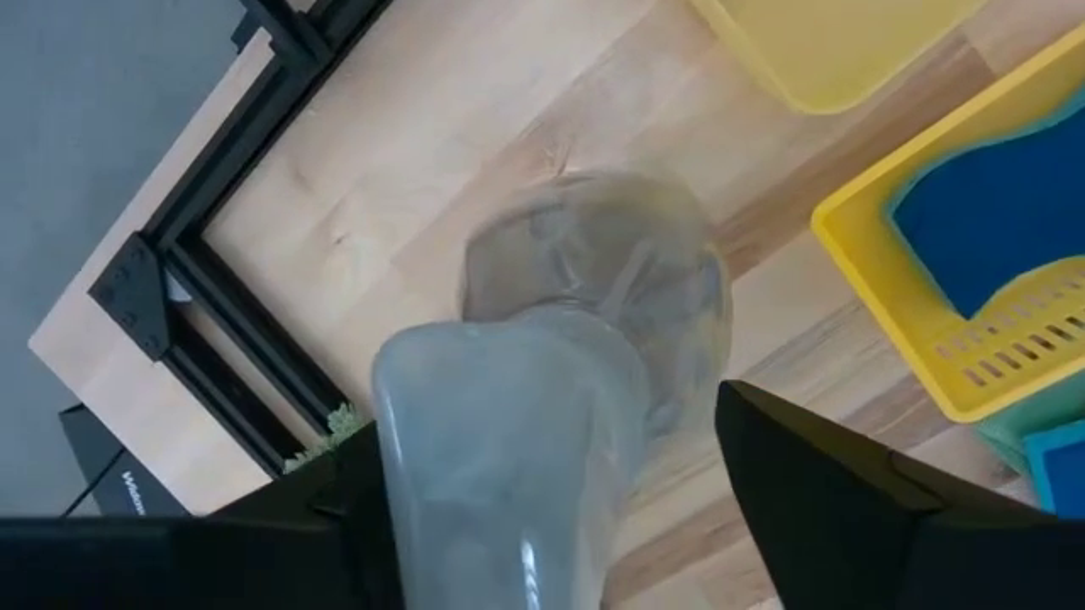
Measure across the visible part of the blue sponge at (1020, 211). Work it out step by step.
True span ~ 6.1 cm
Edge pixels: (982, 144), (1049, 262)
Span in pixels = sqrt((1049 - 982)**2 + (262 - 144)**2) = 136 px
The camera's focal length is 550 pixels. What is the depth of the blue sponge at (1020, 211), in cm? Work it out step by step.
Depth = focal length * true span / span in pixels = 550 * 6.1 / 136 = 24.7 cm
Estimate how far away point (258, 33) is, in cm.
28.8
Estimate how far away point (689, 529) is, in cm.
33.4
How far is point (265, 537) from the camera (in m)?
0.04
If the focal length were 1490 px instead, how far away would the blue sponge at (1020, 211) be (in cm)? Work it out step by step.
Depth = focal length * true span / span in pixels = 1490 * 6.1 / 136 = 66.8 cm
